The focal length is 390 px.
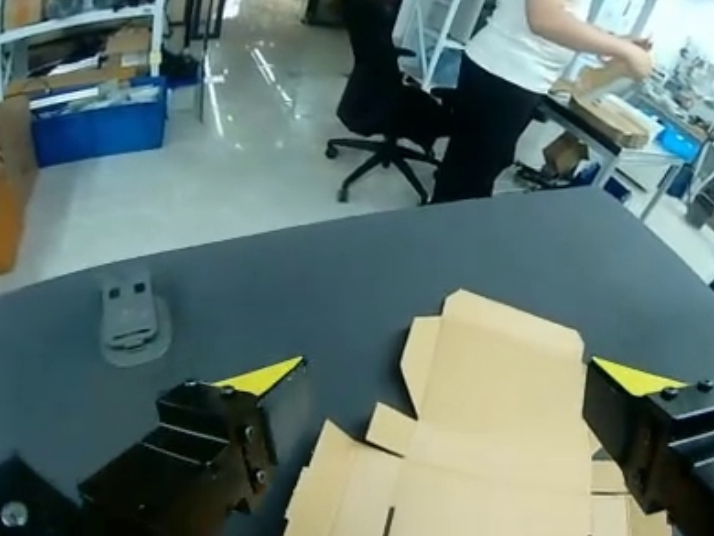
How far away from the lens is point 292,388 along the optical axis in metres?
0.107

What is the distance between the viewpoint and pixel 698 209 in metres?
2.561

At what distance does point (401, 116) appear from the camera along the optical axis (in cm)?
158.8

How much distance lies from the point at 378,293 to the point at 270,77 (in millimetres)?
2814

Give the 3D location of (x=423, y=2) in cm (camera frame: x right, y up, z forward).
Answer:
(43.1, 213.4, 255.0)

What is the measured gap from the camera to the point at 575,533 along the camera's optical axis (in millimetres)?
259

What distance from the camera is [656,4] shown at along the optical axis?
245.7 centimetres

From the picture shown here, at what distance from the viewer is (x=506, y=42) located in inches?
35.44

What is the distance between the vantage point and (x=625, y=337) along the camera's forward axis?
0.450m

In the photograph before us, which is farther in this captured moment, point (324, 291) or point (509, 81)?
point (509, 81)

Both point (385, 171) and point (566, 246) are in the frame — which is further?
point (385, 171)

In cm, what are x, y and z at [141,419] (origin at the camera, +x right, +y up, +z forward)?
(-19.9, -13.6, 28.8)

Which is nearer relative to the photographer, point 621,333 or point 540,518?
point 540,518

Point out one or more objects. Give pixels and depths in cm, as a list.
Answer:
- stand (134, 315): 33.8 cm
- box (476, 514): 27.6 cm

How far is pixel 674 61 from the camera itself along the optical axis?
286.3 cm

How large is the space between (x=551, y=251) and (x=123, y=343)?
602mm

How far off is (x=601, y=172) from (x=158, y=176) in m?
1.967

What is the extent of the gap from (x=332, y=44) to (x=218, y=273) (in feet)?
13.173
